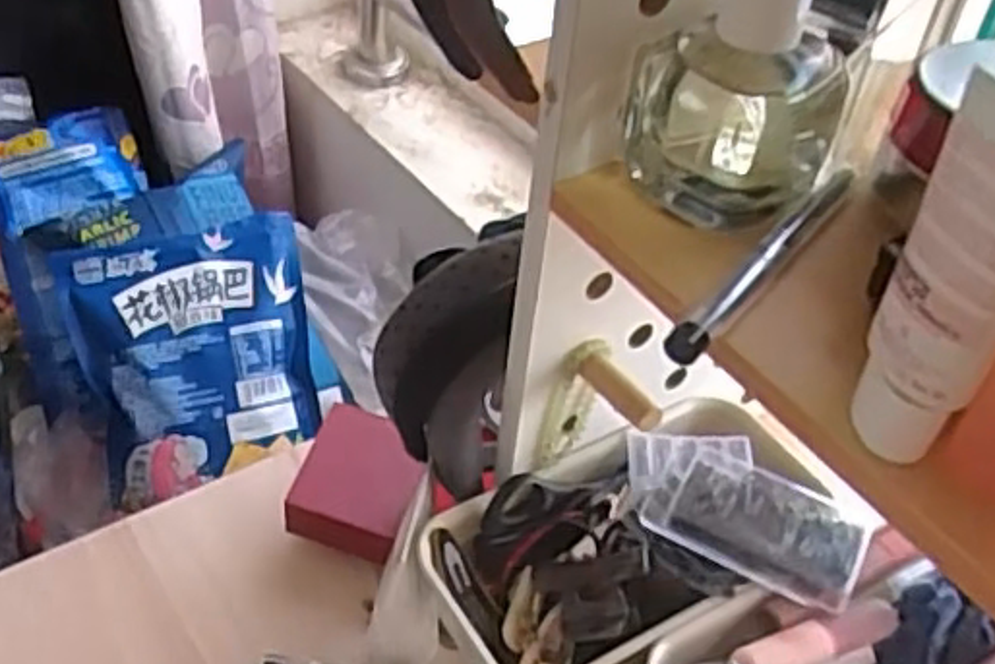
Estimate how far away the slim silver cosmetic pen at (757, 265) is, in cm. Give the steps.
Opposite edges: (669, 359), (854, 174)
Actual size parallel to the image plane ≈ 9.0 cm
Size in pixels = √((854 − 669)² + (359 − 174)²) = 262 px
Focal length ≈ 1090 px
Distance from the camera = focal length × actual size ÷ size in pixels = 1090 × 9.0 ÷ 262 = 37.4 cm
